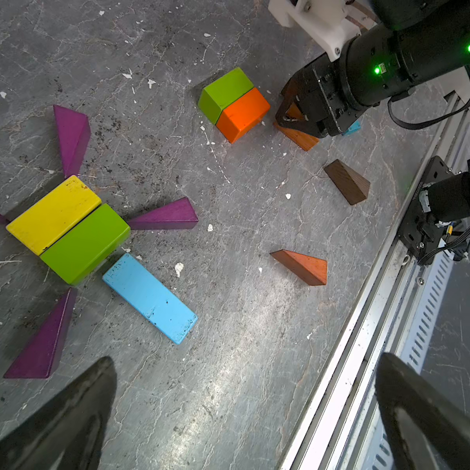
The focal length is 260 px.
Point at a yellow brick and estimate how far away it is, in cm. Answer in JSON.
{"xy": [54, 214], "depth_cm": 20.4}
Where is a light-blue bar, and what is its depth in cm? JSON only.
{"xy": [150, 296], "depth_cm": 23.0}
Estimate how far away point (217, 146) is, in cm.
31.0
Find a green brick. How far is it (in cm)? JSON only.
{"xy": [85, 241], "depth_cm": 20.8}
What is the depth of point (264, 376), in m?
0.269
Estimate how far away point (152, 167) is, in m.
0.274
